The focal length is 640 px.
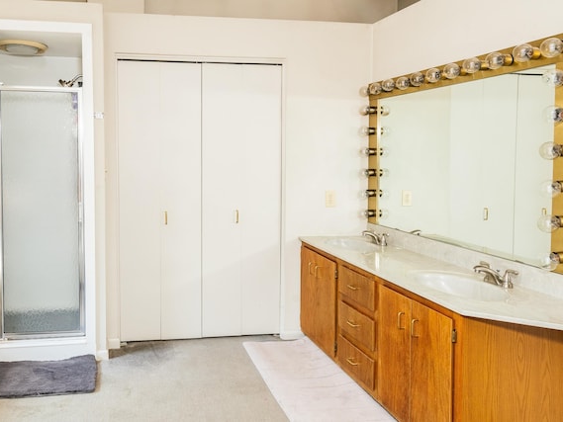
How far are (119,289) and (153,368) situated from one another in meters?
0.71

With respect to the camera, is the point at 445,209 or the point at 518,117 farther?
the point at 445,209

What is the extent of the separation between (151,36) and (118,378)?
7.37 feet

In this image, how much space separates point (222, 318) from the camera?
465 cm

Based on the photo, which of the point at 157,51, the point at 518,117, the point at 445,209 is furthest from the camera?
the point at 157,51

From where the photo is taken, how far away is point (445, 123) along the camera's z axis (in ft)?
12.0

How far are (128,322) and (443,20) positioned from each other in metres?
2.86

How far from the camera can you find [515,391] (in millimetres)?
2519

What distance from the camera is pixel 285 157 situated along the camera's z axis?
15.1 ft

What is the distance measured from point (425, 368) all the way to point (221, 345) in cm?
206

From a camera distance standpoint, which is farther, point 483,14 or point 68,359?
point 68,359

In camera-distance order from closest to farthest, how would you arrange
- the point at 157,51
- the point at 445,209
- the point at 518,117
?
the point at 518,117
the point at 445,209
the point at 157,51

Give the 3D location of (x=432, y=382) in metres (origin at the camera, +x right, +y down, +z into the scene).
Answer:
(0.62, 0.71, 2.66)

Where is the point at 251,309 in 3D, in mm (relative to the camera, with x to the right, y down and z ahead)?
(-216, 720, 4686)

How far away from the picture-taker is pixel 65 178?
416cm

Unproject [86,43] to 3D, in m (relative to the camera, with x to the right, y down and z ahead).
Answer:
(-1.23, -1.05, 4.05)

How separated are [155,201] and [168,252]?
0.37 metres

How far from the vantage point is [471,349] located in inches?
96.8

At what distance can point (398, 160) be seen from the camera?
4.25 metres

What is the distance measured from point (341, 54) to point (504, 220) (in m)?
2.00

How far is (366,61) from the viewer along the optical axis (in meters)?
4.61

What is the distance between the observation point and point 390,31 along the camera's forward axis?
170 inches
